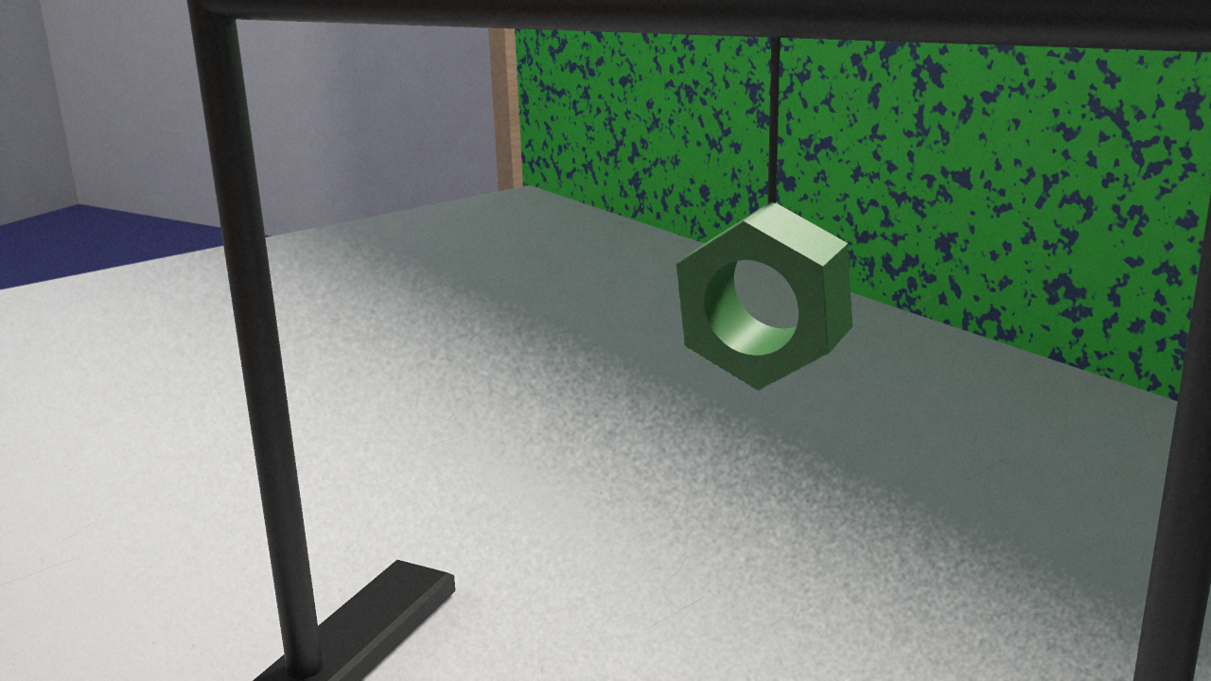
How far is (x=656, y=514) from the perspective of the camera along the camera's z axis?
58.1cm

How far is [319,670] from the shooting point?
17.85 inches

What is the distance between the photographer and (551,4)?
31.0cm

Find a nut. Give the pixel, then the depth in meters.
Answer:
(734,327), 0.314 meters

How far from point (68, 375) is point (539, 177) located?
1.729ft

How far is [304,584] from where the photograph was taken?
438 millimetres

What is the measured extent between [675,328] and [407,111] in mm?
2643

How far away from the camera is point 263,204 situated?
3724 mm

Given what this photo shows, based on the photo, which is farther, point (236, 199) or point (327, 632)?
point (327, 632)

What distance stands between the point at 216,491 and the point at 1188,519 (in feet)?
1.552

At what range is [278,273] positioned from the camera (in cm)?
95.0

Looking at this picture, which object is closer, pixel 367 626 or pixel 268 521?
pixel 268 521

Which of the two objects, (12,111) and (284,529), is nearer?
(284,529)

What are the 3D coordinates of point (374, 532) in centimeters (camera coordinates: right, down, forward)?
(-11.0, 9.1, 57.2)

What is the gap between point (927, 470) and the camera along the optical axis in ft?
2.017

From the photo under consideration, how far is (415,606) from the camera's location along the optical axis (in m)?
0.494

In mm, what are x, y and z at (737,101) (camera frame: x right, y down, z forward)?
(101, -182, 921)
